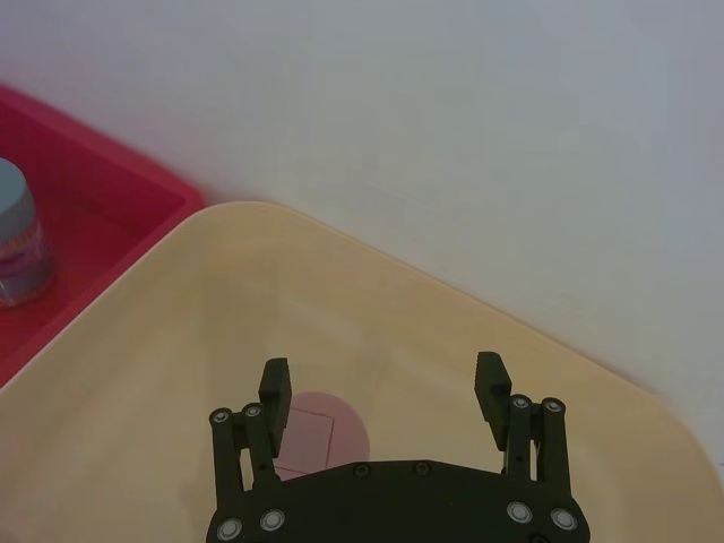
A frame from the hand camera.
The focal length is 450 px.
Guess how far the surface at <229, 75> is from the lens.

Close to 0.235 m.

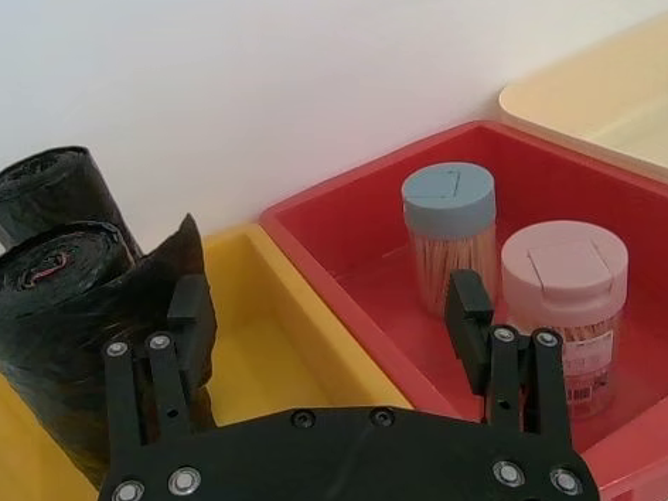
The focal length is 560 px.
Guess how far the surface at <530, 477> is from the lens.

Close to 0.107 m.

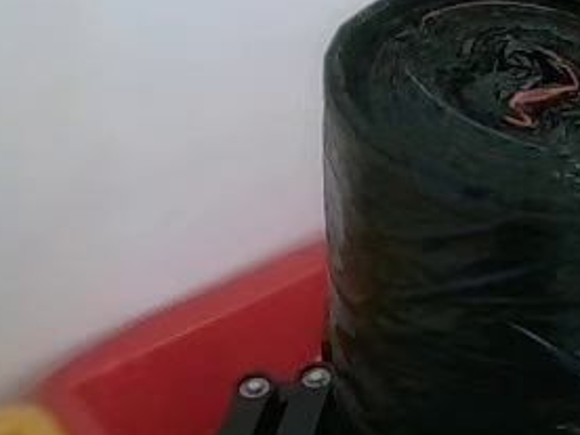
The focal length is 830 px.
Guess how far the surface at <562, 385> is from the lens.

Close to 0.103 m.

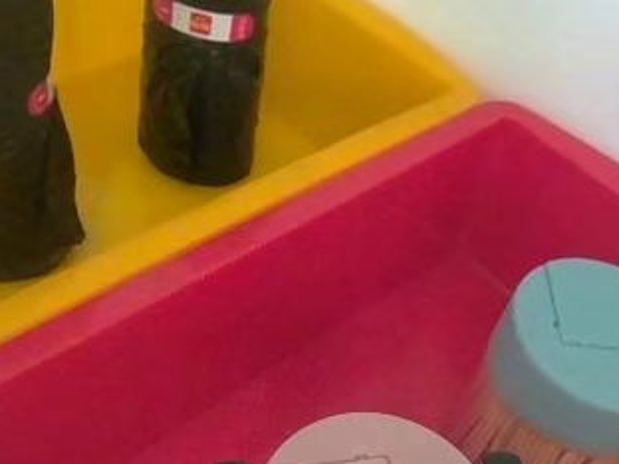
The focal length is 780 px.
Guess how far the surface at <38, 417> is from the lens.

Close to 0.185 m.

